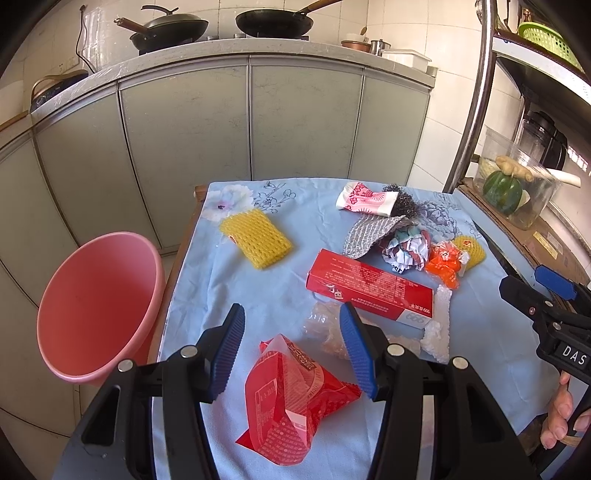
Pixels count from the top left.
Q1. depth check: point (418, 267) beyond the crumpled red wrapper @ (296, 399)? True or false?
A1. True

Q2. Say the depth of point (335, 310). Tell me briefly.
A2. About 18 centimetres from the camera.

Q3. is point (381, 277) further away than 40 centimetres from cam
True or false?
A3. False

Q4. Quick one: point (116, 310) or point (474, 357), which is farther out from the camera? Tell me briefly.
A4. Point (116, 310) lies farther out.

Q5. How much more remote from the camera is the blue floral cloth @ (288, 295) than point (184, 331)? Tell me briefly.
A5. By about 4 centimetres.

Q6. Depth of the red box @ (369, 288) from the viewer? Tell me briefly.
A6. I'd estimate 21 centimetres.

